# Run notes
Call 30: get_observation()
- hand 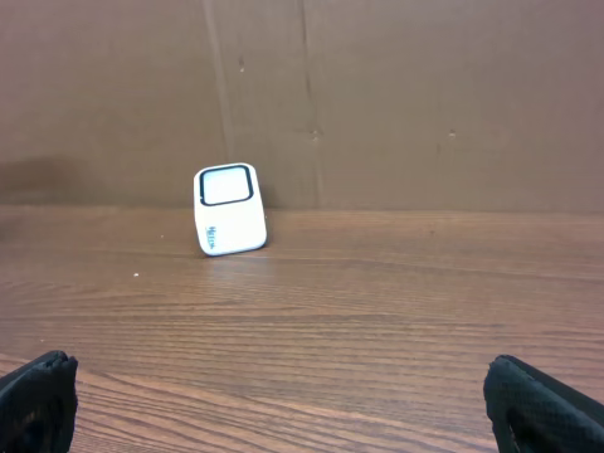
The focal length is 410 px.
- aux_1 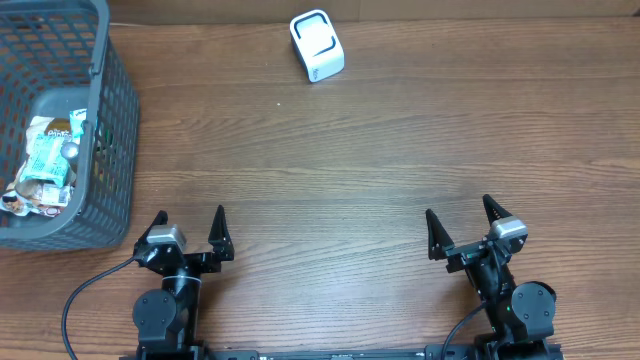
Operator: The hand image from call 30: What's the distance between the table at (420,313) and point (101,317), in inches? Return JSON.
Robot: {"value_in": 13.4}
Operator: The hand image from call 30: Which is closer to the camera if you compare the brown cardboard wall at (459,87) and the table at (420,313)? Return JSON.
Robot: {"value": "table"}
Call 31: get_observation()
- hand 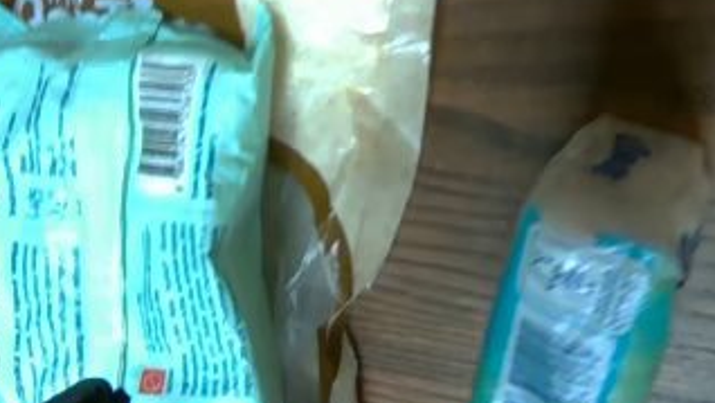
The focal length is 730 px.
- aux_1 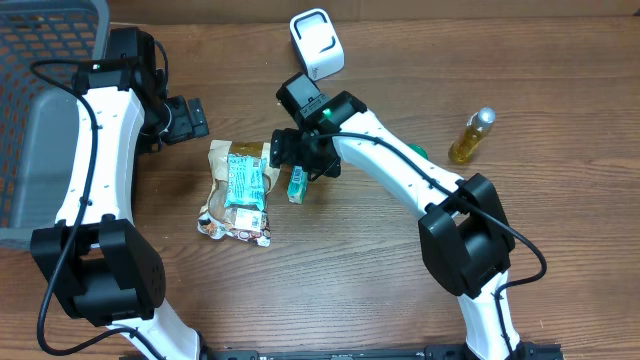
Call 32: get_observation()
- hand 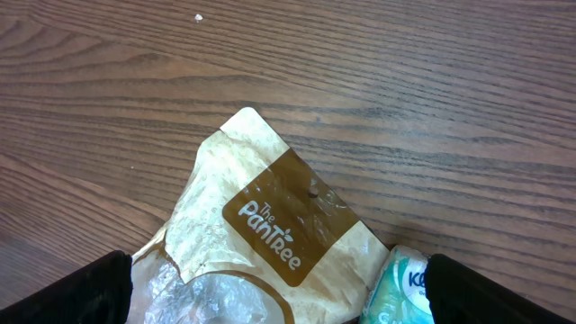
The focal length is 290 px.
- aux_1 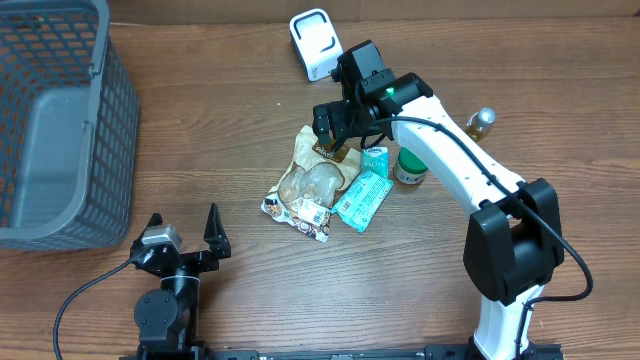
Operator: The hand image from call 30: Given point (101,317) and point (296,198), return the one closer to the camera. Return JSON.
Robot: {"value": "point (101,317)"}
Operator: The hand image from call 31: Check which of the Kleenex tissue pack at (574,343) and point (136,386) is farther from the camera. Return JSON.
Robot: {"value": "point (136,386)"}
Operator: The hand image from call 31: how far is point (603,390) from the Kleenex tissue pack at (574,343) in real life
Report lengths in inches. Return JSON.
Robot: {"value_in": 0.4}
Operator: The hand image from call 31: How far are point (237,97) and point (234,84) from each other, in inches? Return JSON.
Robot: {"value_in": 0.1}
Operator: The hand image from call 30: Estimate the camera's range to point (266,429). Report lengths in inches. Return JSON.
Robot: {"value_in": 11.7}
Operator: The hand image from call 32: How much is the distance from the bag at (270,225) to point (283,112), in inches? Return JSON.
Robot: {"value_in": 3.1}
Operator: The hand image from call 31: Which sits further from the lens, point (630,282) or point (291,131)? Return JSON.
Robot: {"value": "point (291,131)"}
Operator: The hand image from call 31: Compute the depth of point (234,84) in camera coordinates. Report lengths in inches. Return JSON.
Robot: {"value_in": 6.0}
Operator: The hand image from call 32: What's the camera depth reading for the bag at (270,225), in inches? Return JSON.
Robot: {"value_in": 7.5}
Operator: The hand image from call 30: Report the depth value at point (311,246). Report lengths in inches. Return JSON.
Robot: {"value_in": 21.5}
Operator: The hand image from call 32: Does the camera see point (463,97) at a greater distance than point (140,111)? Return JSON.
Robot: {"value": false}
